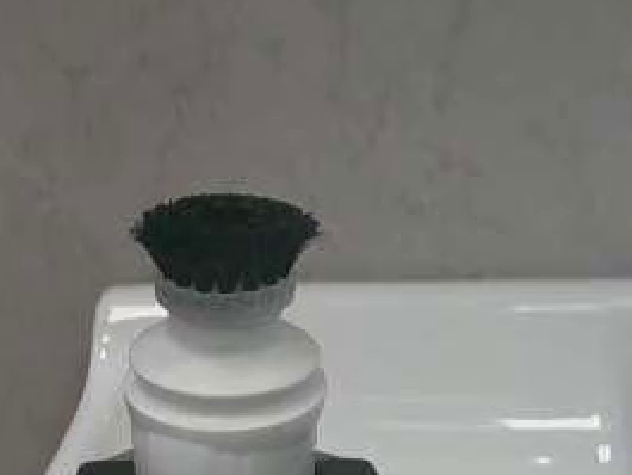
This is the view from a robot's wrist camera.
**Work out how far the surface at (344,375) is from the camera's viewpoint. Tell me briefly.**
Roughly 36.4 cm.

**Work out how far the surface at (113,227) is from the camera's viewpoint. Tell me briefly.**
Roughly 39.6 cm.

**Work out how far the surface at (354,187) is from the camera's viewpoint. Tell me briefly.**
Roughly 38.7 cm.

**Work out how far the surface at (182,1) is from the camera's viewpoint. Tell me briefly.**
Roughly 36.7 cm.

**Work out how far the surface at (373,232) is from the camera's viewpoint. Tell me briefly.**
Roughly 39.2 cm.

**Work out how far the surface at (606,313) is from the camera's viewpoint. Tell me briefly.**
Roughly 37.7 cm.

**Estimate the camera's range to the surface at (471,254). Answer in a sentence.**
Its depth is about 39.4 cm.

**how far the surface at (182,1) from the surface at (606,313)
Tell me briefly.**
Just about 20.5 cm.

